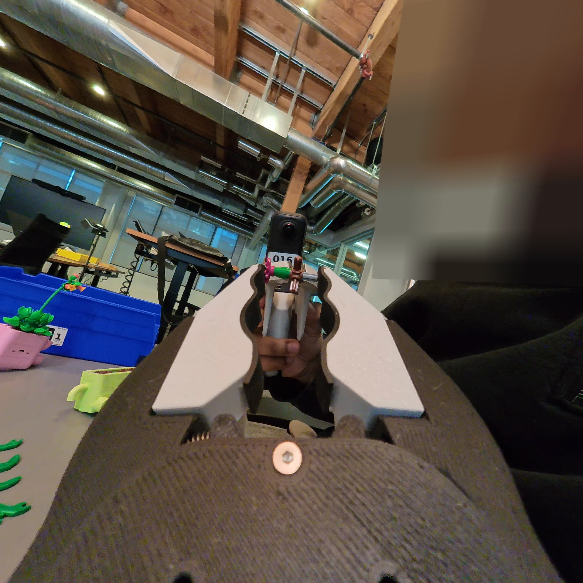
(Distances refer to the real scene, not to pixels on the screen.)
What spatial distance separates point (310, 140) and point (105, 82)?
10.807 feet

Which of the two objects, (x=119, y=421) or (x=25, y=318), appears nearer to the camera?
(x=119, y=421)

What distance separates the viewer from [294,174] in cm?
318.8

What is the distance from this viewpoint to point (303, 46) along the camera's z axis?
2446 mm

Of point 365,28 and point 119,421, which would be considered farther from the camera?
point 365,28

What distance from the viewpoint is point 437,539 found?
40 millimetres

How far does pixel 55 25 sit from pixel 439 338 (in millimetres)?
3641

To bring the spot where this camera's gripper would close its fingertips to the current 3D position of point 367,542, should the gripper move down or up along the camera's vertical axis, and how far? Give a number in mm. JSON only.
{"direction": "down", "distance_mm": 55}

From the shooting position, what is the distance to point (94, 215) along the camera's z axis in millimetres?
4977

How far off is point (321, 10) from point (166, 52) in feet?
4.652

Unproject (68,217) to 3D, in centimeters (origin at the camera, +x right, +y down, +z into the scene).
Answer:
(-434.6, -143.5, 476.6)

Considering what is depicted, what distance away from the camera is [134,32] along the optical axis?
6.909 feet

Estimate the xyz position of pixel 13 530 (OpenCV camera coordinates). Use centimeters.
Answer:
(-16.8, 14.5, 14.8)

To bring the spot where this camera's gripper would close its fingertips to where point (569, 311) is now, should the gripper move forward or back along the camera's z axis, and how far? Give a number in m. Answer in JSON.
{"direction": "forward", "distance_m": 0.032}

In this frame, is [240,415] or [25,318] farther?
[25,318]

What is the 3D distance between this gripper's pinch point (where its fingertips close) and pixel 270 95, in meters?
3.728

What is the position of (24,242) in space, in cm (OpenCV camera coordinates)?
(-179.9, -33.0, 164.8)

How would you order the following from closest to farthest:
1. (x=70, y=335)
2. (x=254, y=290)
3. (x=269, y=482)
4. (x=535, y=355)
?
1. (x=269, y=482)
2. (x=254, y=290)
3. (x=535, y=355)
4. (x=70, y=335)

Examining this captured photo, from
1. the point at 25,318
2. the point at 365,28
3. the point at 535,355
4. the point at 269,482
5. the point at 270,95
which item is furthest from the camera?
the point at 270,95

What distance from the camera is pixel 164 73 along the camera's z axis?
7.324 ft

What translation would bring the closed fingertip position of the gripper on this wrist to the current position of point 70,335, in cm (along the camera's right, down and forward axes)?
(-36.3, 8.7, 25.0)

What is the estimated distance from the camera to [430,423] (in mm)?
60

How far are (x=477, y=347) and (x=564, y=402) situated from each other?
0.260 ft

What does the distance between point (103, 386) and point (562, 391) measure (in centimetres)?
40.9

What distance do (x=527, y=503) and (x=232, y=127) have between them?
3247 millimetres

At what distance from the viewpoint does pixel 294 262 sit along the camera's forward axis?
0.488ft

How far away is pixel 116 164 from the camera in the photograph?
4.971m
